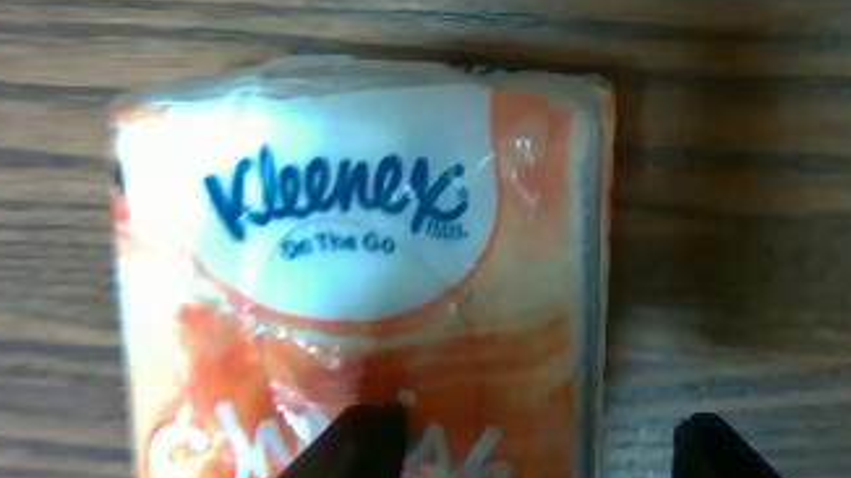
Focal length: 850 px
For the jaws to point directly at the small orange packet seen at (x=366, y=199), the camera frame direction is up.
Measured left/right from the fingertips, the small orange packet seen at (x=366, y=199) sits 1.8 centimetres to the left.
